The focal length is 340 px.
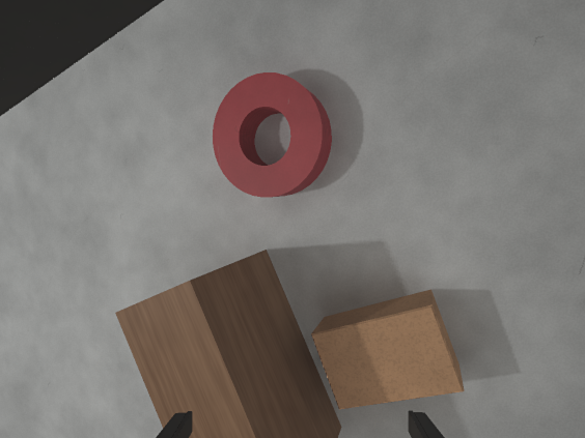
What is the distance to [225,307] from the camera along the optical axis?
160 mm

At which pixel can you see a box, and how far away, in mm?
(388, 352), 165 mm

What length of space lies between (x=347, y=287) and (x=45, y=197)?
0.862ft

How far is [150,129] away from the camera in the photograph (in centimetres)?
24.1

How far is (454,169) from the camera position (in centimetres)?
17.1

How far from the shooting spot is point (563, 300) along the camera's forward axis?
0.519 ft

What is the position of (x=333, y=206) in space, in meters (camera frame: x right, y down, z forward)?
(0.024, -0.007, 0.197)

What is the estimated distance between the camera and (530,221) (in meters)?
0.16

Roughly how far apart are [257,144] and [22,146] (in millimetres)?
221

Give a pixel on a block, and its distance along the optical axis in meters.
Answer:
[234,375], 0.147 meters

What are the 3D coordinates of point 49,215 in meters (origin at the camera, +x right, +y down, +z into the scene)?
(-0.203, -0.002, 0.289)

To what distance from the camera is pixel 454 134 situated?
6.68 inches

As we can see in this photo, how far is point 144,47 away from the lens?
0.24 m

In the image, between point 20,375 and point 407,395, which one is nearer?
point 407,395

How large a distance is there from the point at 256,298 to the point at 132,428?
0.647ft

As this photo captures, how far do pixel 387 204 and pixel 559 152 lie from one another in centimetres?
8.2

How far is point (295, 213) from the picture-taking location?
207mm
